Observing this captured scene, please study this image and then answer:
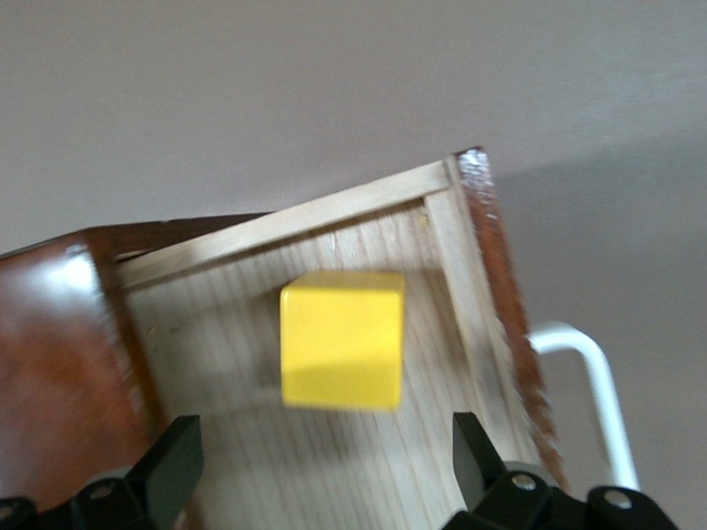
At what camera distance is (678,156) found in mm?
288

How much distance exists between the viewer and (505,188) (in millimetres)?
310

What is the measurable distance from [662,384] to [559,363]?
73 mm

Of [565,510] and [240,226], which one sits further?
[240,226]

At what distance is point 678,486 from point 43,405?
1.344ft

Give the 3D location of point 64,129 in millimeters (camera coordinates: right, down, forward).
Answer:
(-251, -118, 364)

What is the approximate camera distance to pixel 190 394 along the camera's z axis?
0.676 feet

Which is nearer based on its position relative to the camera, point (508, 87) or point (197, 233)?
point (197, 233)

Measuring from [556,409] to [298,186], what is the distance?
264 mm

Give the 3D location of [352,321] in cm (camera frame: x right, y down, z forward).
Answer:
(-0.1, 1.9, 15.0)

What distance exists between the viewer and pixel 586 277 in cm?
31.0

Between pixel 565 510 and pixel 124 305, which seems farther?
pixel 124 305

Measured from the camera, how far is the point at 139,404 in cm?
14.1

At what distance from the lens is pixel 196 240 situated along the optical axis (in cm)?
15.7

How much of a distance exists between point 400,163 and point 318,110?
0.074 m

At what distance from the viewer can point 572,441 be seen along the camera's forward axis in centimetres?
32.9

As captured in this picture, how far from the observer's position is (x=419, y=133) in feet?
1.030

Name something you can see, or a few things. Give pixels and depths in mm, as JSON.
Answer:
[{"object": "yellow block", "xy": [340, 340], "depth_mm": 151}, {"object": "white handle", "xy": [597, 387], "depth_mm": 180}]
